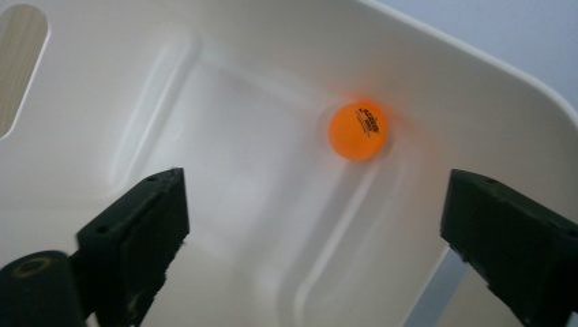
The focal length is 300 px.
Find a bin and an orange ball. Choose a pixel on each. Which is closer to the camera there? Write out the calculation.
Bin: at (225, 157), depth ≈ 24.9 cm
Orange ball: at (357, 130), depth ≈ 22.4 cm
Comparison: 22.4 < 24.9
Answer: orange ball
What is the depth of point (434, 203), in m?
0.229
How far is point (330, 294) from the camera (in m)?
0.239
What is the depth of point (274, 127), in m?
0.240
